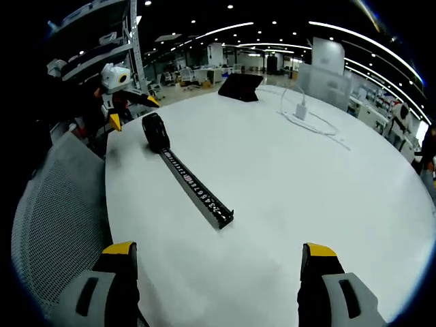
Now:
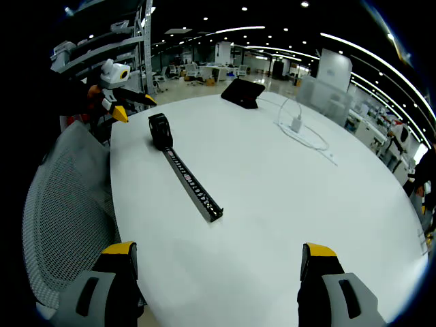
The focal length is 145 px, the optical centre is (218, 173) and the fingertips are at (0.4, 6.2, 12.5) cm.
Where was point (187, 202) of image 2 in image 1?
[189, 207]
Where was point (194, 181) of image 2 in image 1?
[196, 182]
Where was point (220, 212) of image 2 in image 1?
[230, 215]
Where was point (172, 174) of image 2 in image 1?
[171, 176]
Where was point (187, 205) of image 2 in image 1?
[190, 209]
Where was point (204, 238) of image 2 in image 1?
[213, 245]
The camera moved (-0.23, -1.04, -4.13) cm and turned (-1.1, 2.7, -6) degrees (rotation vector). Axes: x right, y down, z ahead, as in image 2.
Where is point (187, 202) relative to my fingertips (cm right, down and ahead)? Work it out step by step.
Match in image 1: (189, 207)
Lens distortion: small
Corrected for the turn = (189, 207) rotated by (1.1, -2.7, 6) degrees = (179, 201)
Disparity in x = 179 - 187 = -8 px, too small to triangulate
Depth ≈ 24.8 cm
Right of the camera ≈ -5.6 cm
Down from the camera ≈ 5.2 cm
Offset = (right, down, depth) - fingertips = (-5.6, 5.2, 24.8) - (0.4, 6.2, 12.5) = (-6.0, -1.0, 12.3) cm
If I closed now, would that point be between the fingertips? no
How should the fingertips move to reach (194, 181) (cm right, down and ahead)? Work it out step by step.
Match in image 1: (196, 182)
Lens distortion: small
Corrected for the turn = (196, 182) rotated by (1.1, -2.7, 6) degrees = (188, 177)
Disparity in x = 188 - 194 = -6 px, too small to triangulate
Depth ≈ 27.4 cm
Right of the camera = (x - centre x) · depth / focal length = (194 - 218) · 27.4 / 145 = -4.5 cm
Down from the camera = (y - centre y) · depth / focal length = (181 - 173) · 27.4 / 145 = 1.5 cm
Offset = (right, down, depth) - fingertips = (-4.5, 1.5, 27.4) - (0.4, 6.2, 12.5) = (-4.9, -4.7, 14.9) cm
If I closed now, would that point be between the fingertips? no
